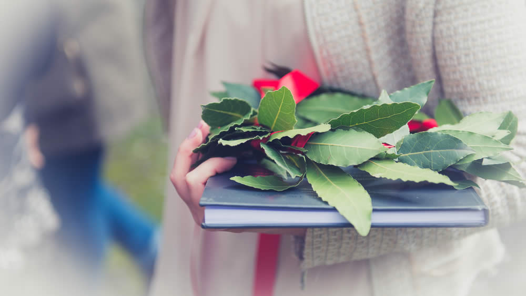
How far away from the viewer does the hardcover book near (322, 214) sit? 16.2 inches
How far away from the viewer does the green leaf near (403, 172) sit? 16.1 inches
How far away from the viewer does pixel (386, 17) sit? 23.7 inches
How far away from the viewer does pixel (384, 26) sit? 23.7 inches
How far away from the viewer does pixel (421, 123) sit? 21.7 inches
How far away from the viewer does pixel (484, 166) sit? 18.0 inches
